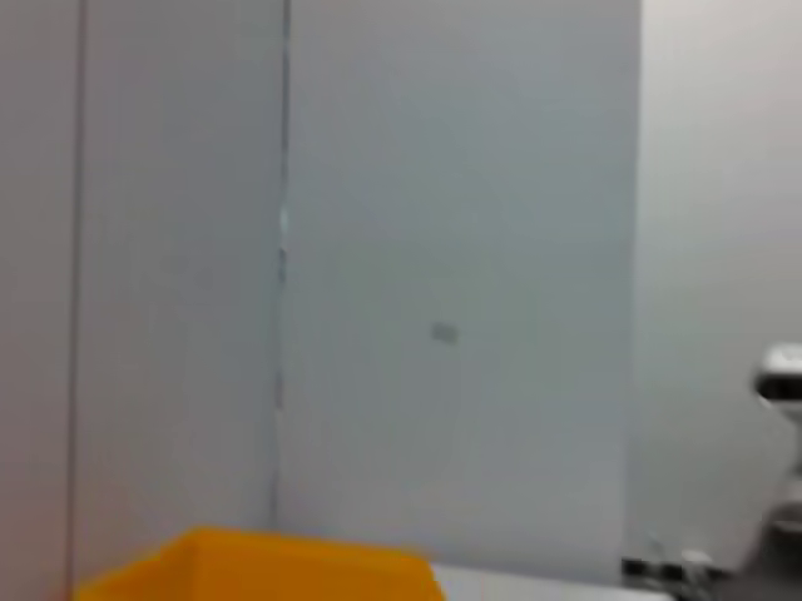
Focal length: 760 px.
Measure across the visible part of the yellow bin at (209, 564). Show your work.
True span ≈ 20.0 cm
Opposite edges: (130, 565), (427, 565)
Span in the image = 427 − 130 = 297 px
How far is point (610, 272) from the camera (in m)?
0.810
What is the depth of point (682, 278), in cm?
235.8
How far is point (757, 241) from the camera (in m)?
2.297
